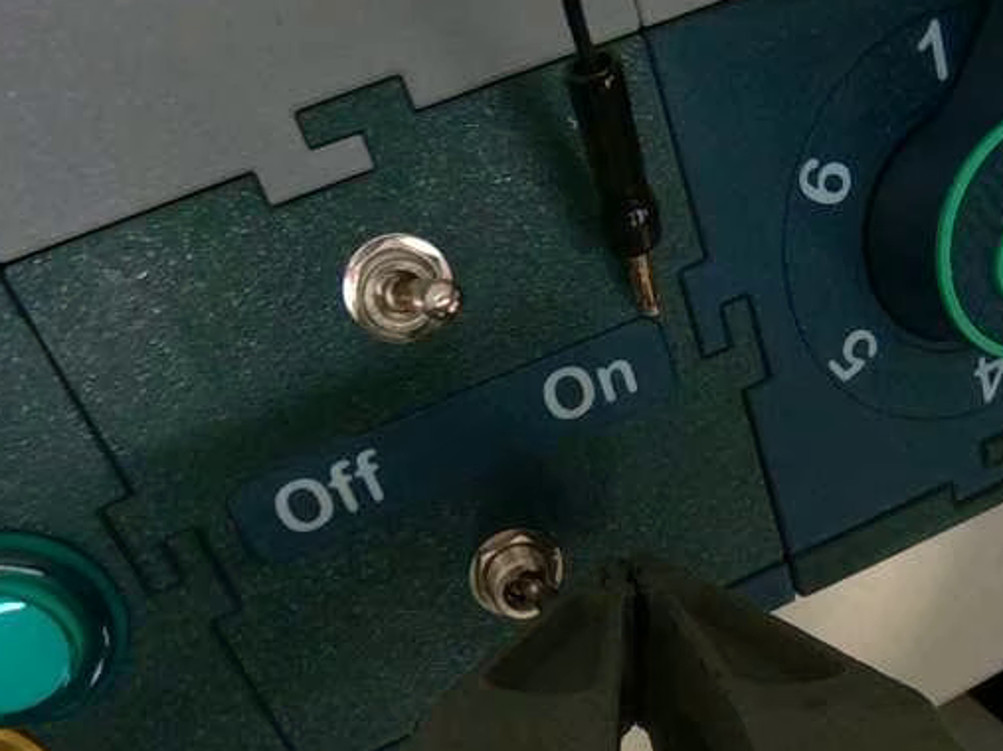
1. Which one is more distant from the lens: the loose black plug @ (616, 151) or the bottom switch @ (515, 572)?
bottom switch
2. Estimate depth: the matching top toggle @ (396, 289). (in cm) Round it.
13
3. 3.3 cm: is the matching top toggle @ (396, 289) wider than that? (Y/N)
N
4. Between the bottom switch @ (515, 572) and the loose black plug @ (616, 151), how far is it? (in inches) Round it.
3
